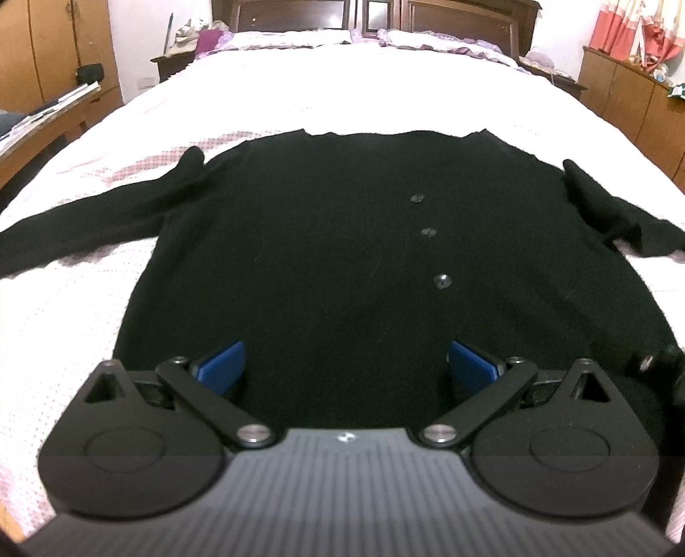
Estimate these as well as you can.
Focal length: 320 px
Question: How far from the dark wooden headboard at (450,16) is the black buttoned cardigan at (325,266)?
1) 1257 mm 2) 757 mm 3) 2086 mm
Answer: 3

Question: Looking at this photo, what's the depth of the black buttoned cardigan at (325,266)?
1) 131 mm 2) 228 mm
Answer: 2

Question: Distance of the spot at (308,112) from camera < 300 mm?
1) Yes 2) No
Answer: 2

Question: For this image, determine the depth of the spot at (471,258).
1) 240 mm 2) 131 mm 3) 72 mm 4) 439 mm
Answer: 1

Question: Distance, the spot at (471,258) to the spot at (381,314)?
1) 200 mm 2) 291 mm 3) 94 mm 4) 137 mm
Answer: 3

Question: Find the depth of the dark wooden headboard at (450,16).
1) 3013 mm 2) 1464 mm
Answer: 2

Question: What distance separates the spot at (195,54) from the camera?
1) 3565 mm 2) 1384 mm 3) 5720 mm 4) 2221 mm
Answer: 2

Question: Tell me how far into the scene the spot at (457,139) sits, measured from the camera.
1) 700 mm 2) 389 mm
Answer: 2

